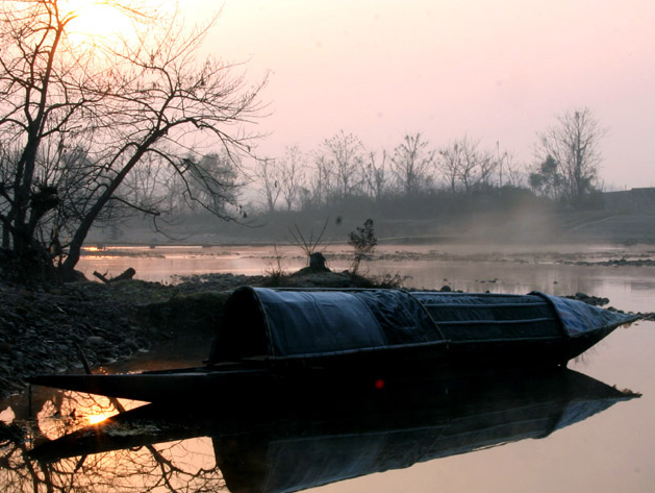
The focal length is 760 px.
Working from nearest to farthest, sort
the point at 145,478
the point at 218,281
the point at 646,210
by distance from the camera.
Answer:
the point at 145,478 → the point at 218,281 → the point at 646,210

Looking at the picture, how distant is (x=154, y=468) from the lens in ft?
21.0

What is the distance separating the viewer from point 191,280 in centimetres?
2127

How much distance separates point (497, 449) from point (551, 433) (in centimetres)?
89

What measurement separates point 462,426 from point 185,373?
113 inches

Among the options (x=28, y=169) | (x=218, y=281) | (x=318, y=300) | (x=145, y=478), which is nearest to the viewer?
(x=145, y=478)

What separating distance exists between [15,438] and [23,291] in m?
5.81

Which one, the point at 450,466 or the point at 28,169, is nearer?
the point at 450,466

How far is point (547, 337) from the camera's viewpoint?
390 inches

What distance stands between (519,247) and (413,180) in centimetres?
3242

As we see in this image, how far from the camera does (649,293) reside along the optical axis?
62.8 feet

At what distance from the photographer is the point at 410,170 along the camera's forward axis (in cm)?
7447

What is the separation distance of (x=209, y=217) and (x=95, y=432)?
58.5 m

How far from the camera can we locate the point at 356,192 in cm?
7480

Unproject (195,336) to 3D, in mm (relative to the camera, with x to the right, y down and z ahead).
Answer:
(-2228, 1509, 12715)

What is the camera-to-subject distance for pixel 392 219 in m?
60.0

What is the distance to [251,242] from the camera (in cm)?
5308

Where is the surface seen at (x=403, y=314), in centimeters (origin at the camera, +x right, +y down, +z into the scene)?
(89, 80, 901)

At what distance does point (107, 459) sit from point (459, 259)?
94.2ft

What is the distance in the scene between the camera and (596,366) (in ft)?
35.9

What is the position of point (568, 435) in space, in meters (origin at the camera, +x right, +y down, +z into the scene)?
(2.37, 1.86, 7.58)

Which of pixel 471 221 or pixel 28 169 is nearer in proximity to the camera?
pixel 28 169

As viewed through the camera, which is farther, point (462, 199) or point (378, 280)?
point (462, 199)
